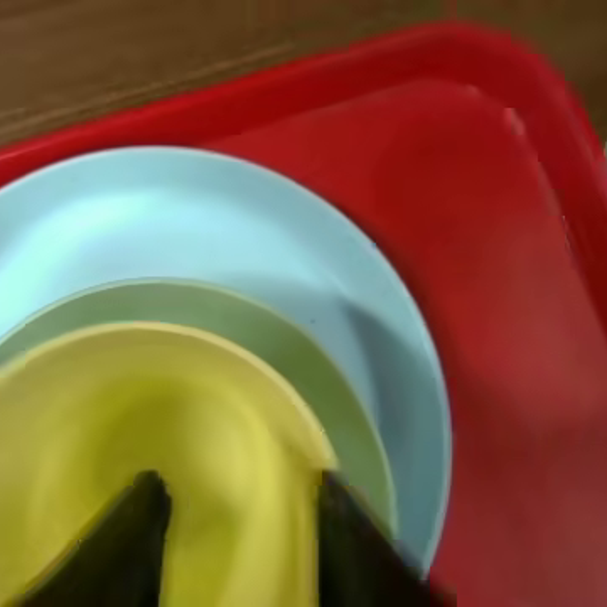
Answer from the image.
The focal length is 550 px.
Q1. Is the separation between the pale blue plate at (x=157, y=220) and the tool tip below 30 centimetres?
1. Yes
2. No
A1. 1

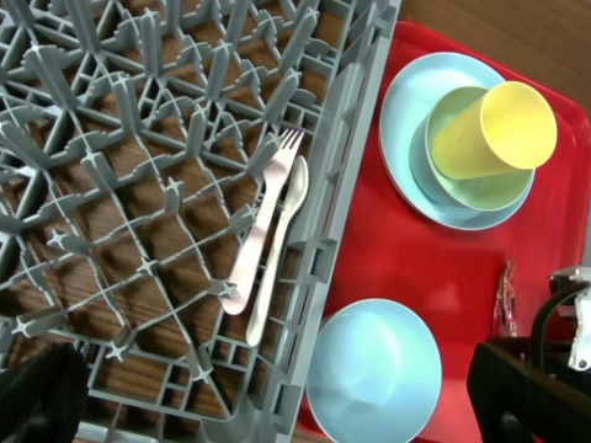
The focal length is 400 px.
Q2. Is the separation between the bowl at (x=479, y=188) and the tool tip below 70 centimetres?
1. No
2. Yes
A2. 2

